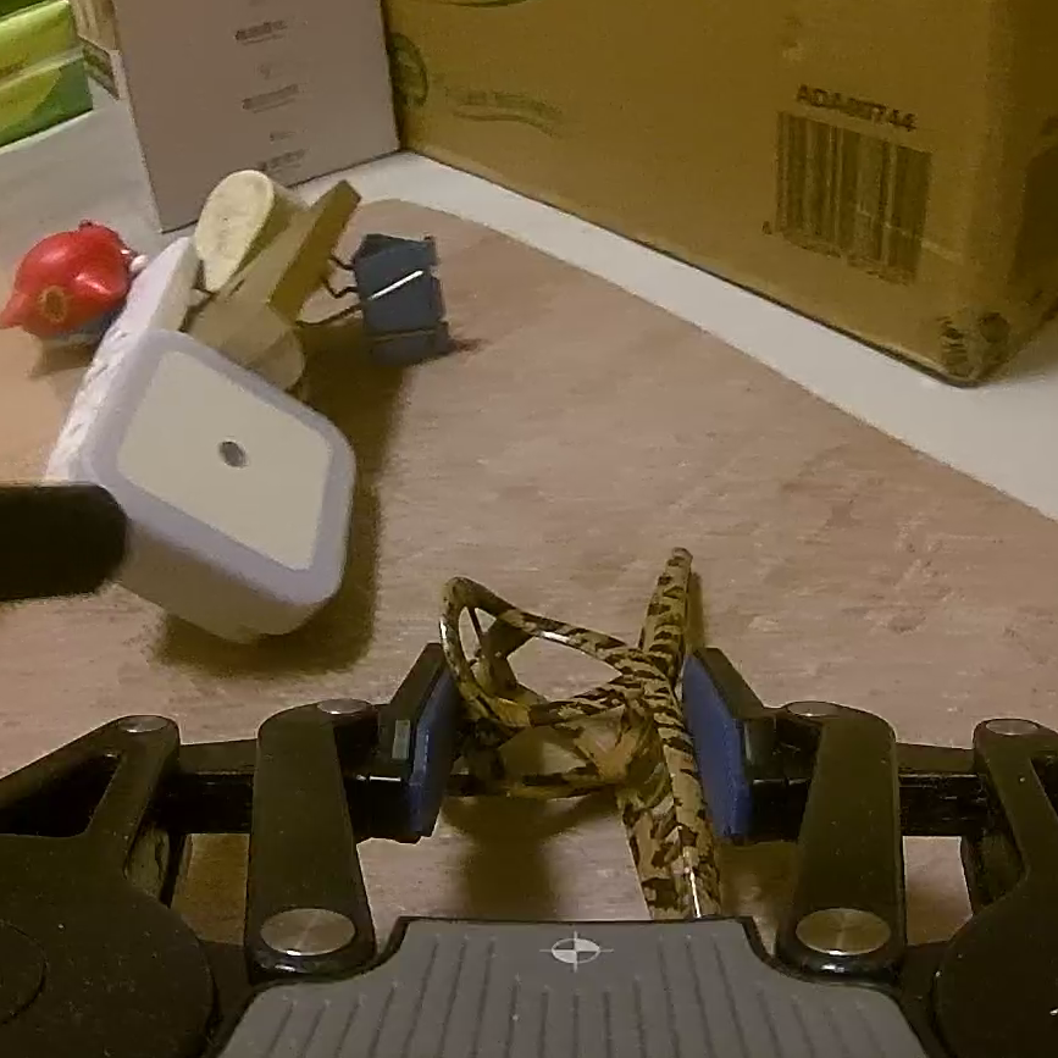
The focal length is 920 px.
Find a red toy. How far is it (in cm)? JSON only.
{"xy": [71, 278], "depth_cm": 29.2}
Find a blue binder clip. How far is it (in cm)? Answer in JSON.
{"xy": [398, 302], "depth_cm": 27.7}
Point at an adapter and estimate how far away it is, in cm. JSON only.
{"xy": [223, 497], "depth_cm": 18.5}
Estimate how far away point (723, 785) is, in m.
0.103
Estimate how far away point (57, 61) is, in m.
0.563
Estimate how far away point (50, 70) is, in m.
0.563
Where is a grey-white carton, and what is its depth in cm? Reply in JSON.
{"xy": [234, 10], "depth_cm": 35.8}
